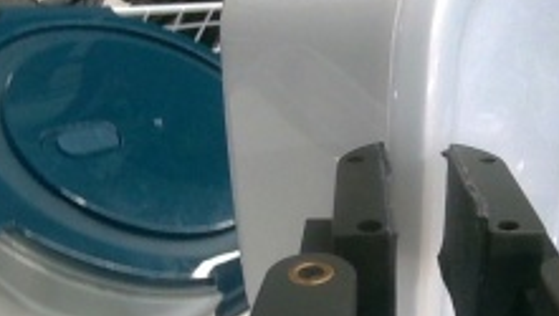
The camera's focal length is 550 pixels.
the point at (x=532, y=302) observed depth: 7 cm
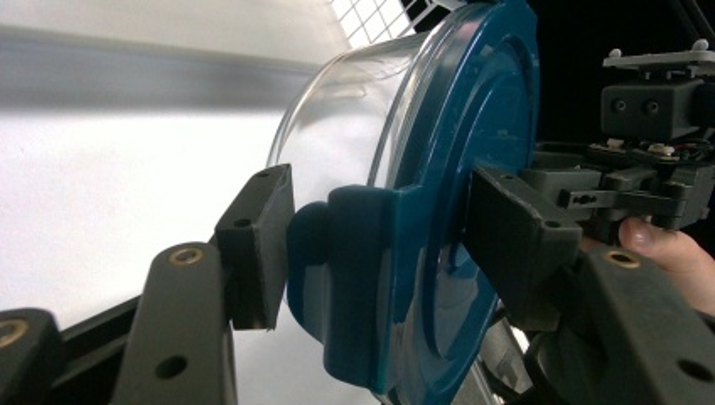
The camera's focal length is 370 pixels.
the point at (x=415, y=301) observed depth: 10 cm
